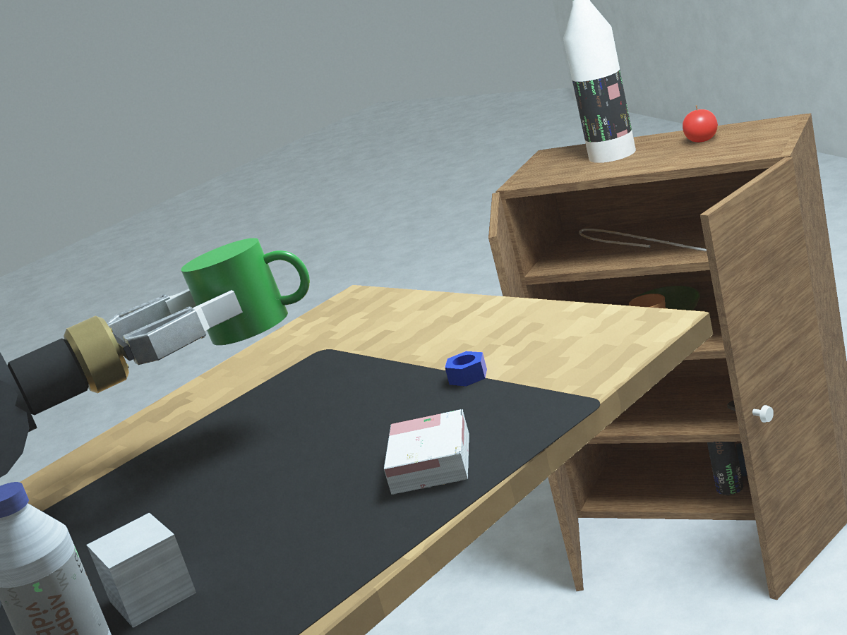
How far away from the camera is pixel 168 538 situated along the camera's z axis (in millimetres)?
999

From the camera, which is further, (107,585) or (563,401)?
(563,401)

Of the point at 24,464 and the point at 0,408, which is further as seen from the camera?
the point at 24,464

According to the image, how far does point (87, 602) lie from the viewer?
0.95 meters

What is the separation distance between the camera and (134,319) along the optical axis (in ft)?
4.16

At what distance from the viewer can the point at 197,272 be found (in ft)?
4.00

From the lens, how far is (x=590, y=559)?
2355mm

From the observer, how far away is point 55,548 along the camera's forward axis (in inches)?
36.20

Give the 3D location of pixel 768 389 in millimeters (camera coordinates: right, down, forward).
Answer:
(568, 119, 2016)

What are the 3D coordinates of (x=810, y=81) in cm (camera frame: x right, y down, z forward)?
(132.9, -81.0, 420.2)

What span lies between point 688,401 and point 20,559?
174.1 centimetres

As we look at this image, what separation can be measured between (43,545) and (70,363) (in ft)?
0.98

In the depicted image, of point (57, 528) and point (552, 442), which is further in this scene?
point (552, 442)

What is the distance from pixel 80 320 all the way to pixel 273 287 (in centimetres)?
363.2

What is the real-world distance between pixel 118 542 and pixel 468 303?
0.60 metres

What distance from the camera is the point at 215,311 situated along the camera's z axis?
1203 mm

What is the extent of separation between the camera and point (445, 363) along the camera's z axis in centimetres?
133.6
